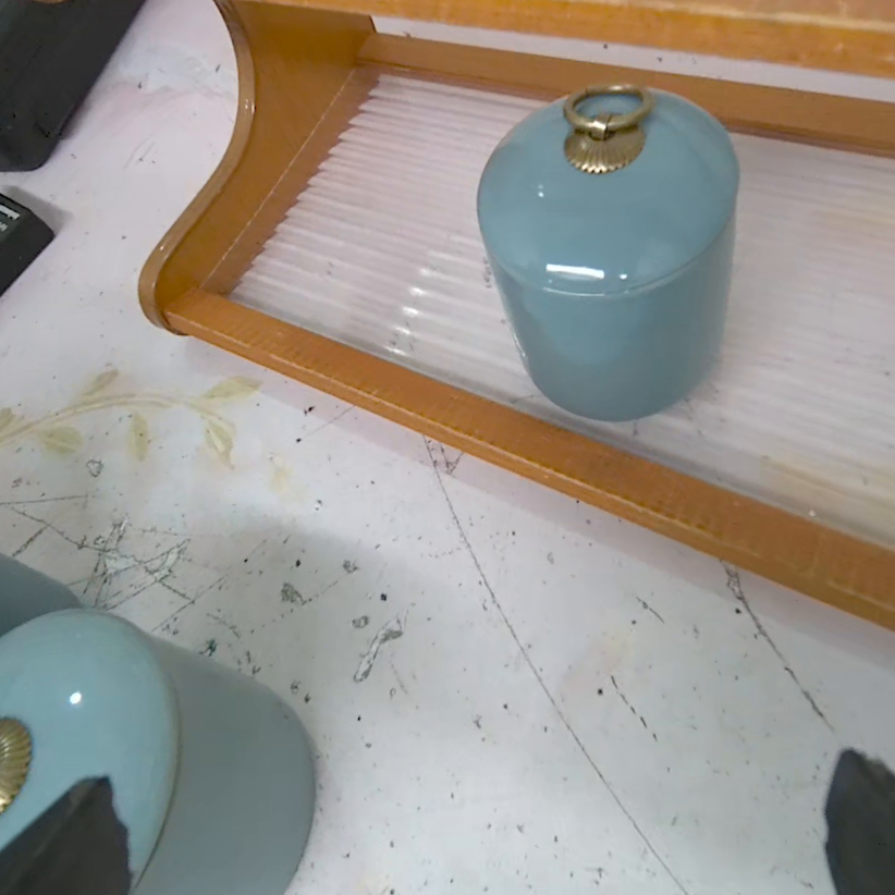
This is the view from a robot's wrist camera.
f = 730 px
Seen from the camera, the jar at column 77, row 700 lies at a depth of 17.8 cm.
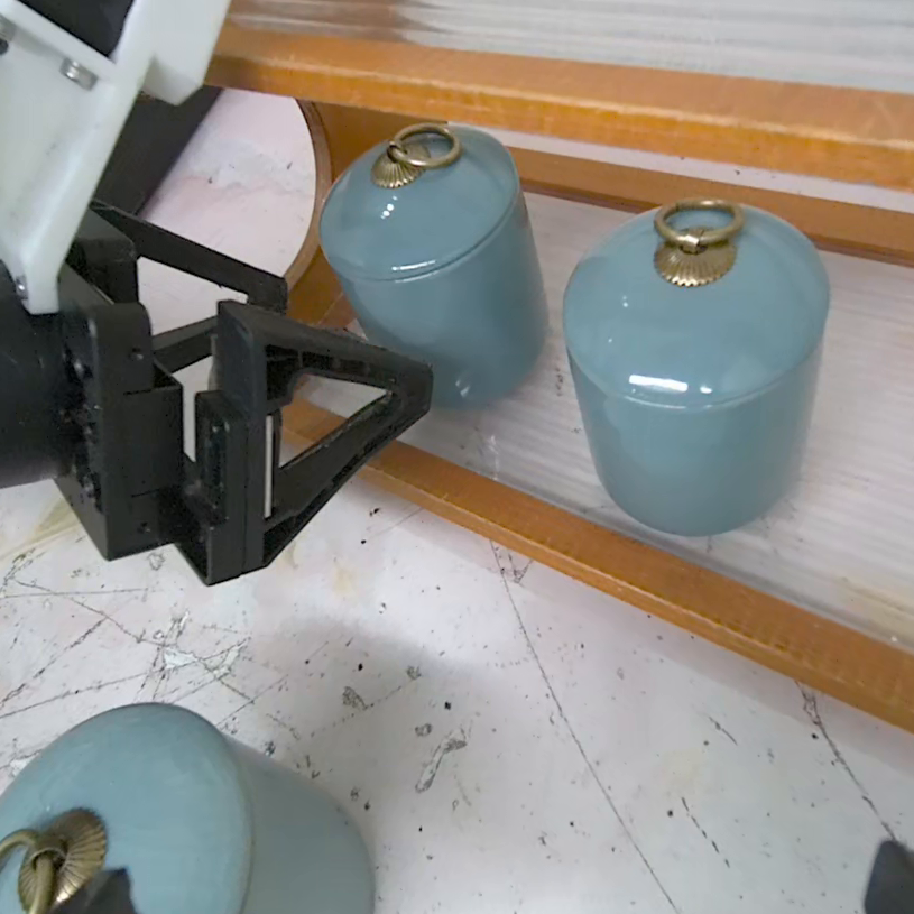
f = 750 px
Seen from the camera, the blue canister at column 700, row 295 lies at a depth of 20.3 cm.
